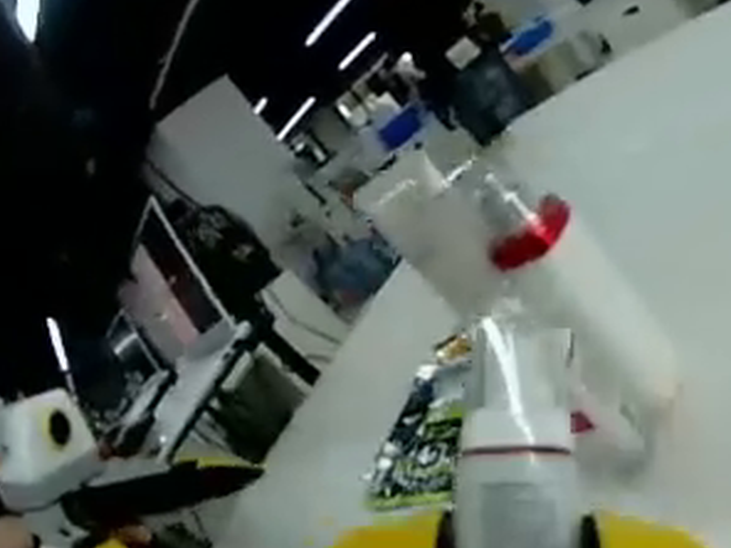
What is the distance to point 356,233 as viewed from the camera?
13.167 feet

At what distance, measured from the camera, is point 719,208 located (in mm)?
325

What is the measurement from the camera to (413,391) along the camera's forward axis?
0.49m

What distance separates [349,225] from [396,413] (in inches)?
140.48

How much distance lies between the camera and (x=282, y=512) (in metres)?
0.53

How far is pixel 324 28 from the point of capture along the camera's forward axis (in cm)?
503.5

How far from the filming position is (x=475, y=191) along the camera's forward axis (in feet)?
0.76

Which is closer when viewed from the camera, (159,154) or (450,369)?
(450,369)

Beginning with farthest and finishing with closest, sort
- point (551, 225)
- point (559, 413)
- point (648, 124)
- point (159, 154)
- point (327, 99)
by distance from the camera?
point (327, 99) > point (159, 154) > point (648, 124) > point (551, 225) > point (559, 413)

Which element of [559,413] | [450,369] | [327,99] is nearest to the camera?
[559,413]

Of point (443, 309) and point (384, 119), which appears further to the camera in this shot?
point (384, 119)

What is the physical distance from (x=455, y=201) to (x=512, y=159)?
74.1 centimetres

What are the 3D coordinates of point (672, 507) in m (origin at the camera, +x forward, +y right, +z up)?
(0.190, 0.134, -0.110)

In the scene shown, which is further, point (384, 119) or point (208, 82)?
point (208, 82)

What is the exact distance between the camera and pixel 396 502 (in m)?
0.38

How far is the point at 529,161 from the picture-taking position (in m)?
0.83

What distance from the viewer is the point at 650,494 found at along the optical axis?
0.21m

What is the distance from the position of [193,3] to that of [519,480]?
4040 mm

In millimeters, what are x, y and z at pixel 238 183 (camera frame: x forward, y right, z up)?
(4724, -1221, 820)

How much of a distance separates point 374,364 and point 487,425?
0.54 meters

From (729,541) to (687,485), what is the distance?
42 mm

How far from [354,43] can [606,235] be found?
523.3cm

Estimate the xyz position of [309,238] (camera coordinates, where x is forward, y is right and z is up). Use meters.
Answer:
(4.488, -0.489, 0.305)
